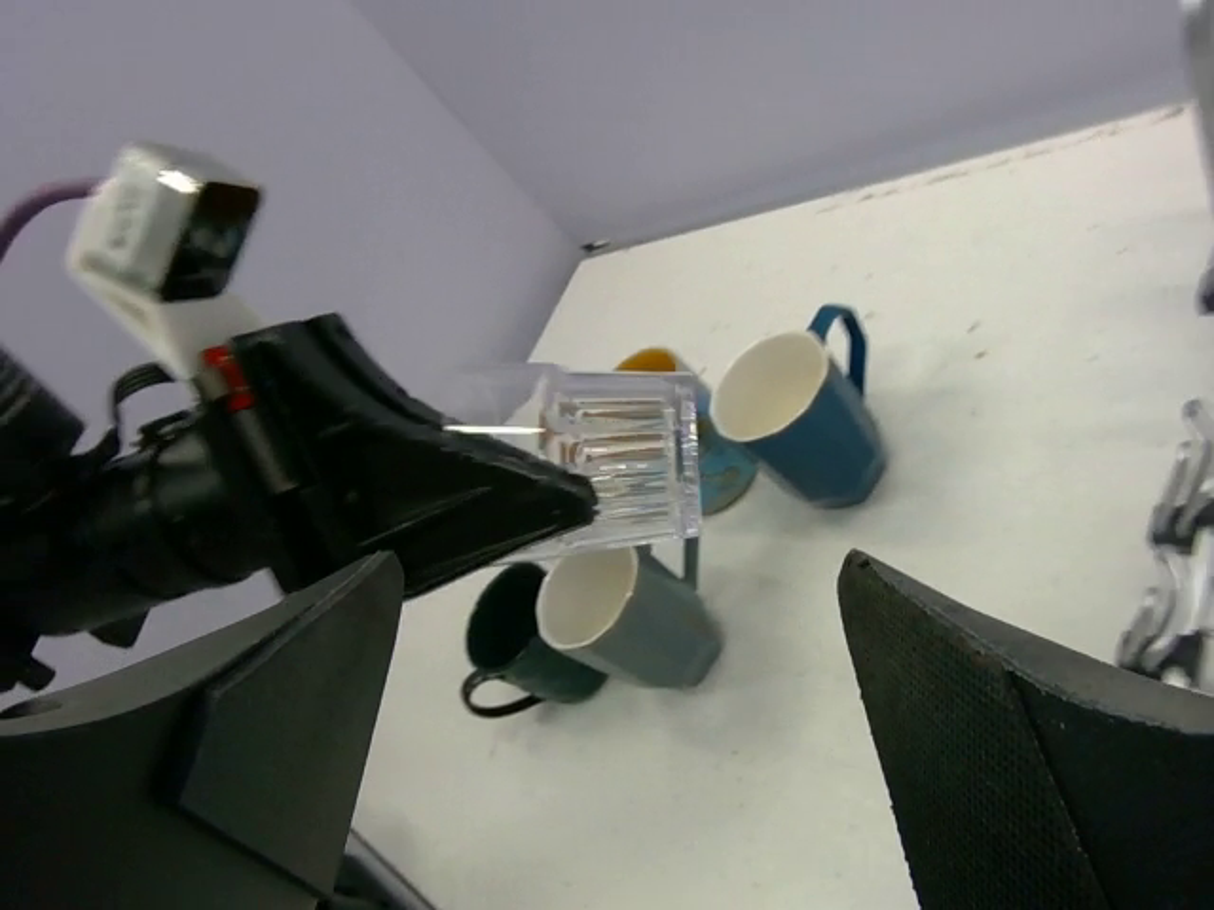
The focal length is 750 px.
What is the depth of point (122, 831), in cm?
6.6
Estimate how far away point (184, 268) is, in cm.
22.2
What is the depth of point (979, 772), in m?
0.090
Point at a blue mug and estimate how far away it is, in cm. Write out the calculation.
Location: (786, 402)
Endpoints: (781, 335), (810, 501)
Size in the image = sqrt((810 - 781)**2 + (501 - 335)**2) = 169 px
Real size ~ 11.0 cm
Depth = focal length * real size / size in the image = 750 * 11.0 / 169 = 48.8 cm
